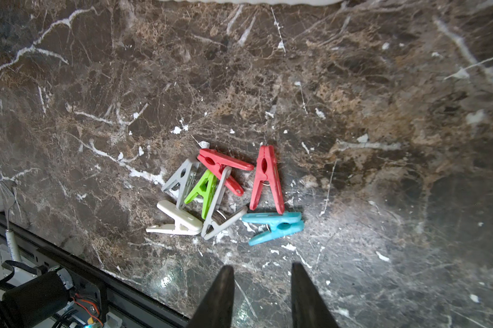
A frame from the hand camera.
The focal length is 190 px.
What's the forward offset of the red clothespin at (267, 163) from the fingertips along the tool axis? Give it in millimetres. 78 mm.
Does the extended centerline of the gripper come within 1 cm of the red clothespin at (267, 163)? Nope.
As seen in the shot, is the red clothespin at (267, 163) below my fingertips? Nope.
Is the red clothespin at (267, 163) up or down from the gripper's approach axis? Up.
